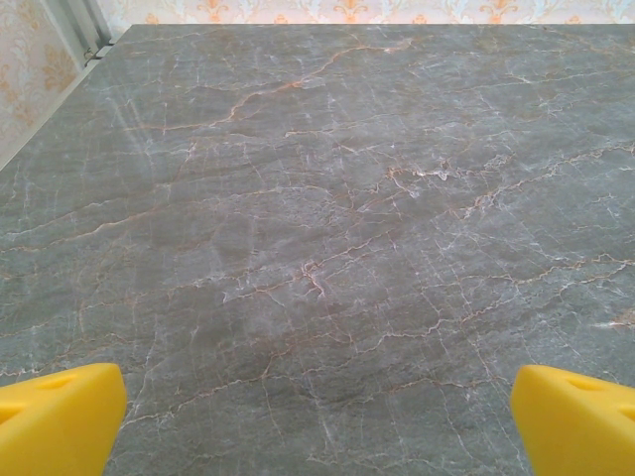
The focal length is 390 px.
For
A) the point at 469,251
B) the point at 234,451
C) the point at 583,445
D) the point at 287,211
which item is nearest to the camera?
the point at 583,445

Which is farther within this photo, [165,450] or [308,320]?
[308,320]

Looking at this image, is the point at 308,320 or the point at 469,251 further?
the point at 469,251

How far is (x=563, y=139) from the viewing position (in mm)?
261

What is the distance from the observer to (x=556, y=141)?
0.853 feet

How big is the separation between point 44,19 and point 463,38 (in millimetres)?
406

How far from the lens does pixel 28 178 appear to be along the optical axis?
0.263m

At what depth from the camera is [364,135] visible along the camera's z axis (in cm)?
27.4

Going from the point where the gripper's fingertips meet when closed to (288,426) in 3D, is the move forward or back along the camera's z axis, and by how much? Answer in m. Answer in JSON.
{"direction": "forward", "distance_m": 0.065}

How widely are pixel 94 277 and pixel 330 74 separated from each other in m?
0.238

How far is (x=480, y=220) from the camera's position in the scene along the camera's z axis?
220 millimetres

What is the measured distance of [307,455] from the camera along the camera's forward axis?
0.151 m

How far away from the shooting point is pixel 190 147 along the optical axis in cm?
27.5

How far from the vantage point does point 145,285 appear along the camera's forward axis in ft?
0.671

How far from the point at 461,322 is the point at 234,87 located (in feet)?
0.831

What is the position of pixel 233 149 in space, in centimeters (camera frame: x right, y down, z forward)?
(-5.5, -6.2, 27.1)

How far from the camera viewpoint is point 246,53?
357mm

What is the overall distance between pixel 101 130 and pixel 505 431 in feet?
1.041

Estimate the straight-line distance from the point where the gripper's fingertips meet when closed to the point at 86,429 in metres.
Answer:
0.050

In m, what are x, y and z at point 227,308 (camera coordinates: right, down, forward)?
(-0.042, 0.035, 0.193)

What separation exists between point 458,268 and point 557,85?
204 mm

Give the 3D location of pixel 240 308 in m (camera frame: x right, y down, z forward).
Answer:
(-0.036, 0.035, 0.193)

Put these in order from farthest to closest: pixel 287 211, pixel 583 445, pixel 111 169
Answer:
pixel 111 169
pixel 287 211
pixel 583 445

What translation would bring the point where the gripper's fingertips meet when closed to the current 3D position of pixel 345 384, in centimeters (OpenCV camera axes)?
(1.3, 2.8, 7.4)

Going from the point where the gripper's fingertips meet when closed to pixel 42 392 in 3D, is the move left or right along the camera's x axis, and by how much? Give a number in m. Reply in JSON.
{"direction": "left", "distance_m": 0.054}

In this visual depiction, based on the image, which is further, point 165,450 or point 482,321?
point 482,321

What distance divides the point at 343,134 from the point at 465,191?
93 millimetres
